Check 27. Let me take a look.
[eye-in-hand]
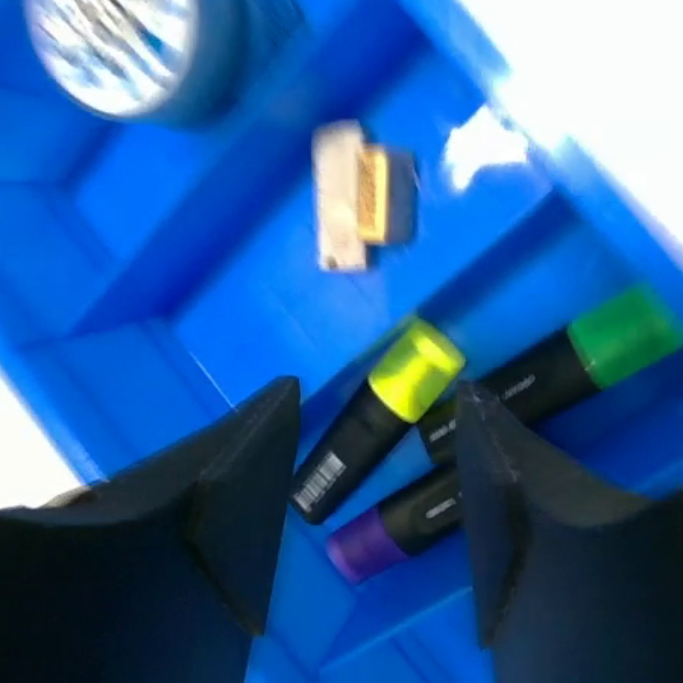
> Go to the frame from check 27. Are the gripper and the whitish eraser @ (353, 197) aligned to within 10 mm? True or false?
False
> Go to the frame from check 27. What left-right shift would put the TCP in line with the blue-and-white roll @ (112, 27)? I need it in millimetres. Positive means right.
-84
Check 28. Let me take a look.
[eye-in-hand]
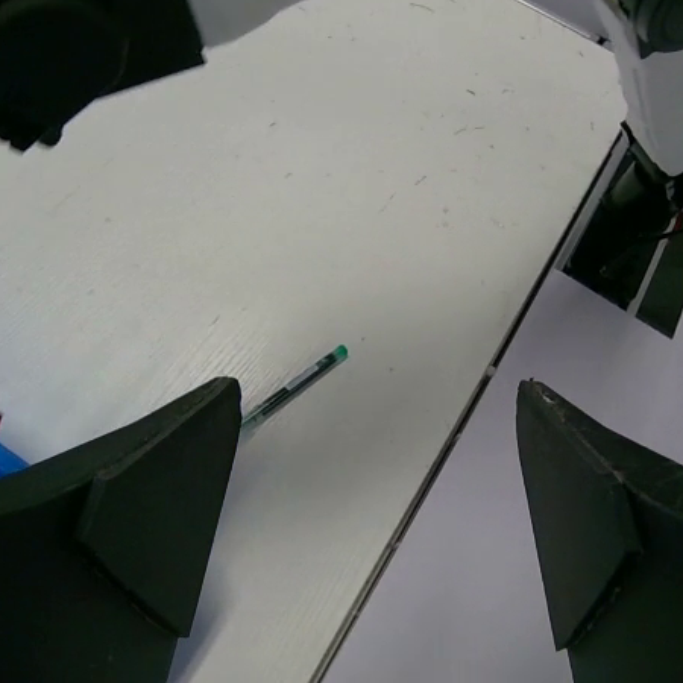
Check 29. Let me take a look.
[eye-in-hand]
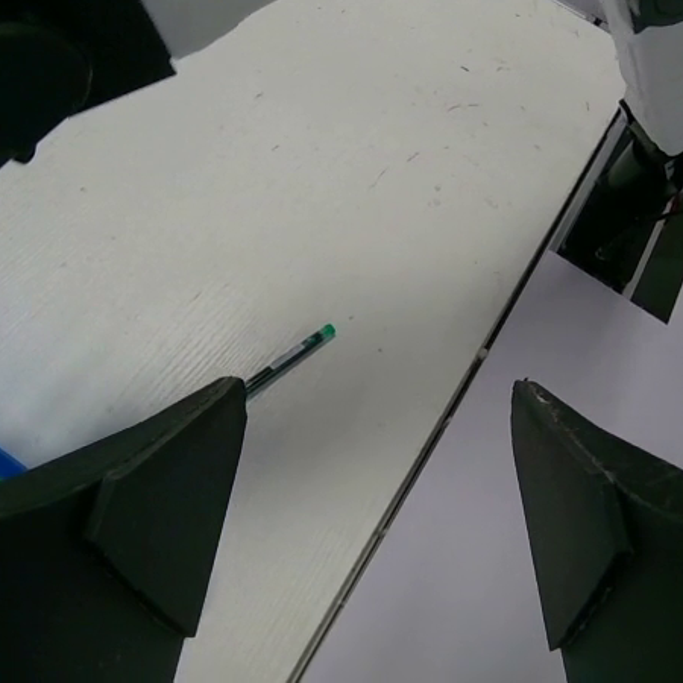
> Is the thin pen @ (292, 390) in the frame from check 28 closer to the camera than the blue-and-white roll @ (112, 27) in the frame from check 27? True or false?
False
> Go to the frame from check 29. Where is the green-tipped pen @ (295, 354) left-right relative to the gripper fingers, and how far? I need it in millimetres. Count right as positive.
-72
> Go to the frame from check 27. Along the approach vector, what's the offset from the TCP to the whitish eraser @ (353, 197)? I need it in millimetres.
100
